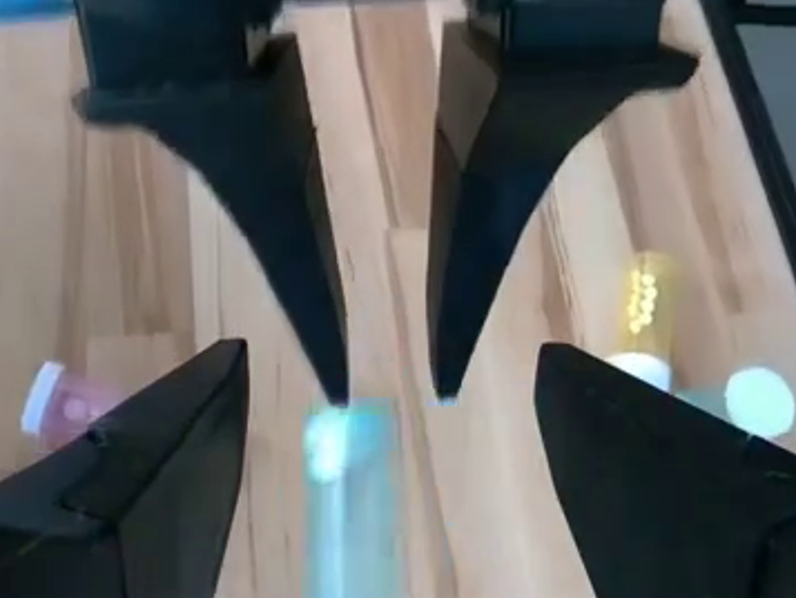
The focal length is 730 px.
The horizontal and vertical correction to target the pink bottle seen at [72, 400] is 11.4cm to the left and 9.2cm down.
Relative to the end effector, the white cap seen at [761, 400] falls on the right.
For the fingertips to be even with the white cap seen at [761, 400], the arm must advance 15.4cm.
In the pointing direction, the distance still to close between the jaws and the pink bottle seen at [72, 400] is 14.2cm.
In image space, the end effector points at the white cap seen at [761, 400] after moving down.
